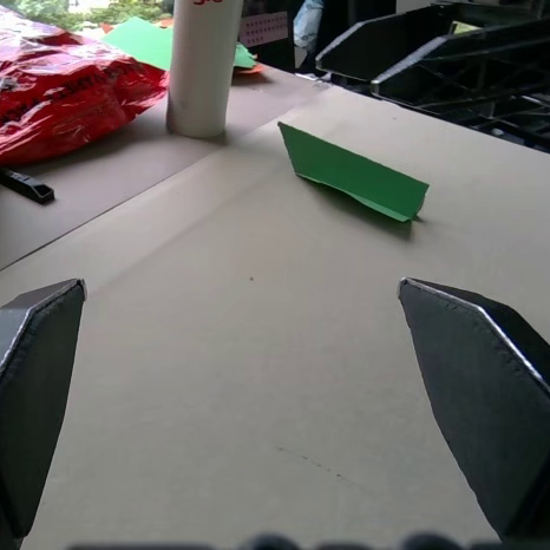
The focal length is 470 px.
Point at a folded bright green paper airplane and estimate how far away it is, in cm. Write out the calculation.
Position in the image: (353, 172)
Endpoints: (286, 148), (422, 206)
Size in pixels = sqrt((422 - 286)**2 + (206 - 148)**2) = 148 px
Actual size ~ 11.8 cm
Distance from the camera = focal length * actual size / size in pixels = 470 * 11.8 / 148 = 37.5 cm
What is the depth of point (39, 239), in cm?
31.1
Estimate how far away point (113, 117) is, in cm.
43.4
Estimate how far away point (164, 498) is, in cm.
18.0
